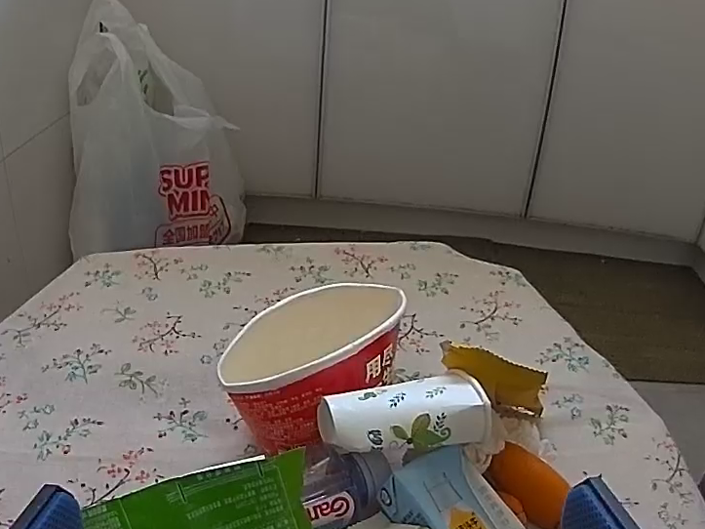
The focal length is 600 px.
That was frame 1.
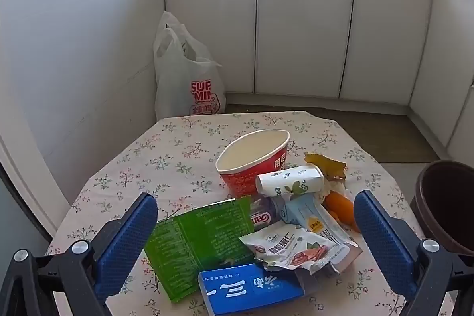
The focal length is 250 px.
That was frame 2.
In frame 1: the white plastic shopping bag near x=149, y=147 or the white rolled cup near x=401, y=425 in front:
the white rolled cup
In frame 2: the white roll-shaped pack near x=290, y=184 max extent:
4 inches
